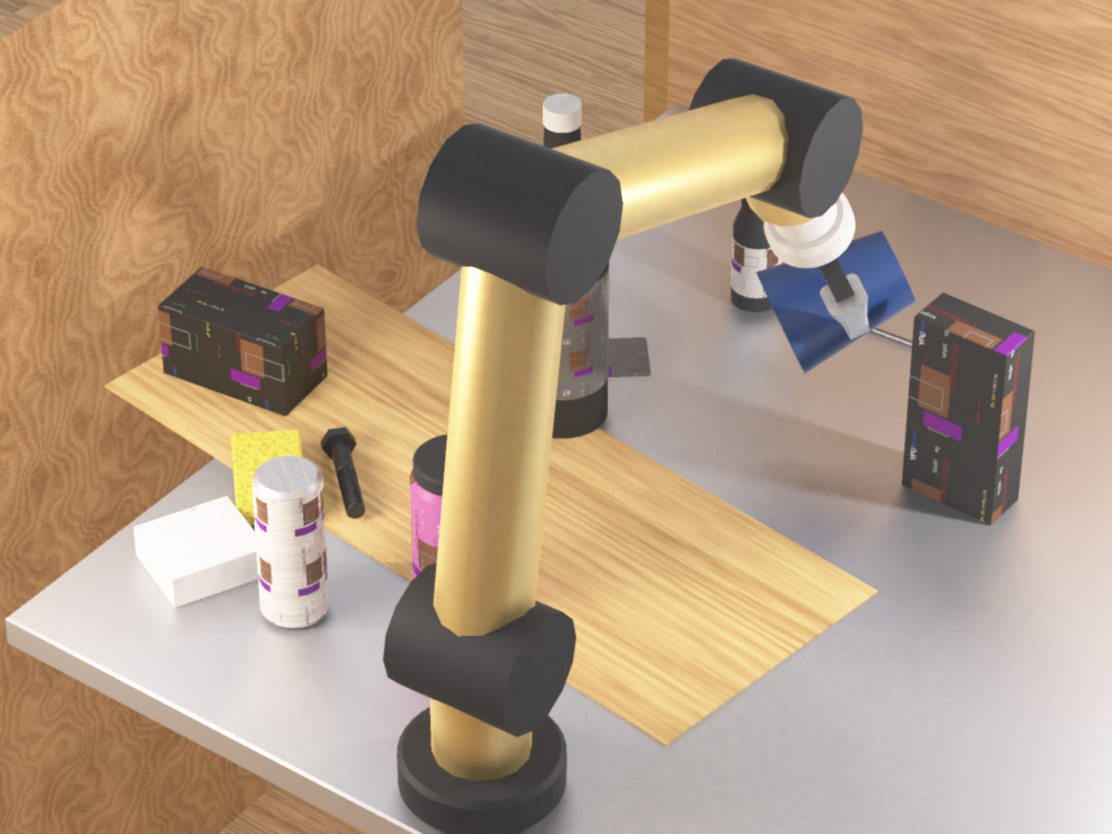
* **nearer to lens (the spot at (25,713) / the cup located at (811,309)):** the cup located at (811,309)
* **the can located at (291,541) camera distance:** 2.71 m
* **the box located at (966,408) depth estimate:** 2.82 m
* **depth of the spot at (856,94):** 3.22 m
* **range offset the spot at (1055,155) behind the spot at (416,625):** 0.60 m
